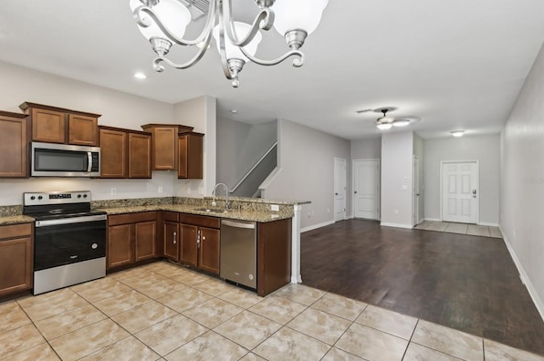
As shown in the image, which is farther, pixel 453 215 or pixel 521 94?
pixel 453 215

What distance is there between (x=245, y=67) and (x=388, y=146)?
18.9 feet

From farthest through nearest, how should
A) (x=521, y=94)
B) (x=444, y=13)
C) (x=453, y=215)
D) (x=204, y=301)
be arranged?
(x=453, y=215), (x=521, y=94), (x=204, y=301), (x=444, y=13)

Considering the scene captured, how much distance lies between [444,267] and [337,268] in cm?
164

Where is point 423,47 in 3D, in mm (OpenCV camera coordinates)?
(1559, -1366, 2882)

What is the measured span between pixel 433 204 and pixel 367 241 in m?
4.30

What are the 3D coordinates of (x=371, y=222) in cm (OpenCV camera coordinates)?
(298, 128, 840)

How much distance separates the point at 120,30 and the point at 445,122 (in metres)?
6.65

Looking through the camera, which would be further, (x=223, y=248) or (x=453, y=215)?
(x=453, y=215)

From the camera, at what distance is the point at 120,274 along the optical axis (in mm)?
3695

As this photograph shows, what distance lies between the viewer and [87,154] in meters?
3.56

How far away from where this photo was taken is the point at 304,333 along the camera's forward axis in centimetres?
239

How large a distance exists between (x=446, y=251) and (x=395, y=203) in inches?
104

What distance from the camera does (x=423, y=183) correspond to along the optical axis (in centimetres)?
893

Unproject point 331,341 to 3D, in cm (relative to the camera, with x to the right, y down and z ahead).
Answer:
(49, 133, 228)

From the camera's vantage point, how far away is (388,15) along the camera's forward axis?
2.32m

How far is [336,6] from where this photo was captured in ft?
7.17

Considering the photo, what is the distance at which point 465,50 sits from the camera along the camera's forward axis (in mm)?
2947

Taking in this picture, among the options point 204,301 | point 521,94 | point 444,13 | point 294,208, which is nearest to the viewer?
point 444,13

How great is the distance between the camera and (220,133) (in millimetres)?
6162

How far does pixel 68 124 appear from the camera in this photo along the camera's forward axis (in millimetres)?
3398

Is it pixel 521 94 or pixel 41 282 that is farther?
pixel 521 94

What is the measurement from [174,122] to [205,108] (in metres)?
0.88
